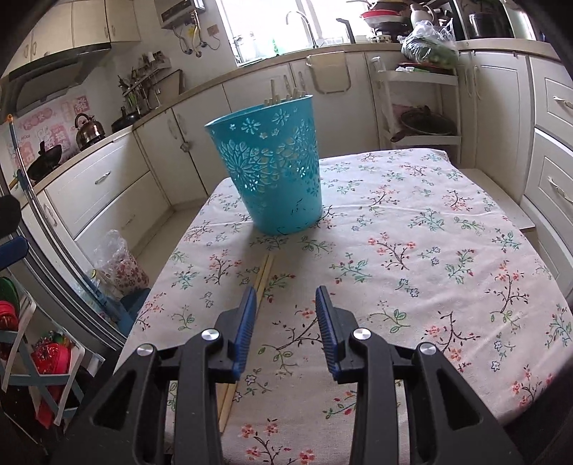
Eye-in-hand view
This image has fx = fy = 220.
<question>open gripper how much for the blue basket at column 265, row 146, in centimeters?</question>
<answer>approximately 10.5 cm</answer>
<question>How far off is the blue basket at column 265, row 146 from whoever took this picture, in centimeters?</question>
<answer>approximately 20.5 cm</answer>
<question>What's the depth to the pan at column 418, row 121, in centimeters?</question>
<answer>approximately 77.8 cm</answer>
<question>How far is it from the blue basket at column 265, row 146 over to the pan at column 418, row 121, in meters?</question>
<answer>approximately 0.968 m</answer>
